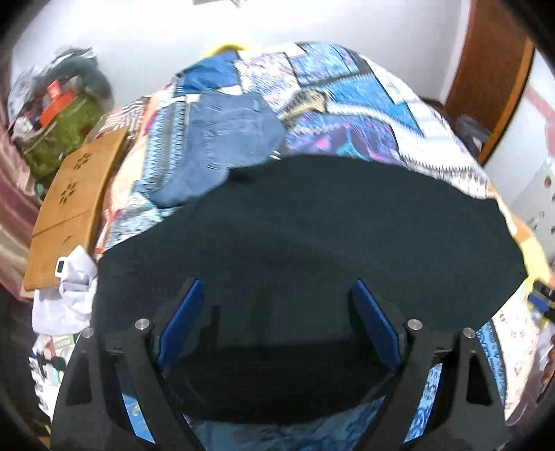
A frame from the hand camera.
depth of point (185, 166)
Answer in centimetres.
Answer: 35.1 centimetres.
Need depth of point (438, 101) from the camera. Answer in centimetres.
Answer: 155.3 centimetres.
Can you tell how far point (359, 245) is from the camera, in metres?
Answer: 0.154 metres.
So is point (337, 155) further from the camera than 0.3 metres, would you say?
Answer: No.
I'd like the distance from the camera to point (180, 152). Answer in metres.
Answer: 0.383 metres.
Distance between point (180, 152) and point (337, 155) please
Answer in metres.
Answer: 0.314 metres.
